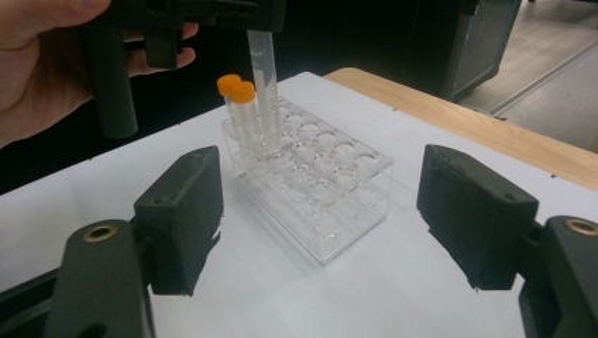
<question>What depth would a depth sensor at the camera report for the tube seen at (261, 69)?</question>
<answer>It's about 0.7 feet away.</answer>
<question>Guess how far the spot at (523, 111) is from the lens.</question>
<answer>Maybe 5.3 feet.</answer>
<question>Tell me if the spot at (332, 52) is beyond 7 feet from the camera.</question>
<answer>no</answer>
<question>Check: the spot at (453, 45) nearer than 3 feet to camera?</question>
<answer>no</answer>
<question>Who's farther from the camera here, the spot at (490, 228) or the spot at (519, 40)?</question>
<answer>Looks like the spot at (519, 40).</answer>
